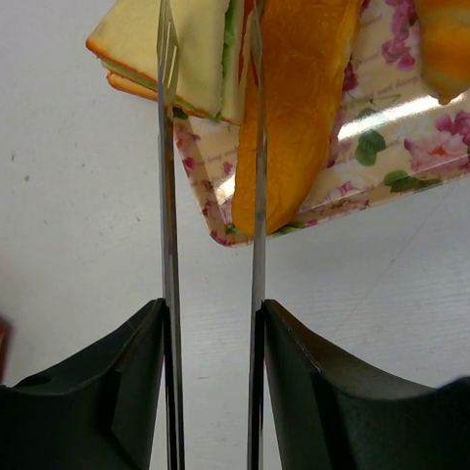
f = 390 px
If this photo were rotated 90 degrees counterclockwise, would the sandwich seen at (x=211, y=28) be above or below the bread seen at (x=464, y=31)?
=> Below
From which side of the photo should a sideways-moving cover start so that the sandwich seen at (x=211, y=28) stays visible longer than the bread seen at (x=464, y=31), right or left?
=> Right
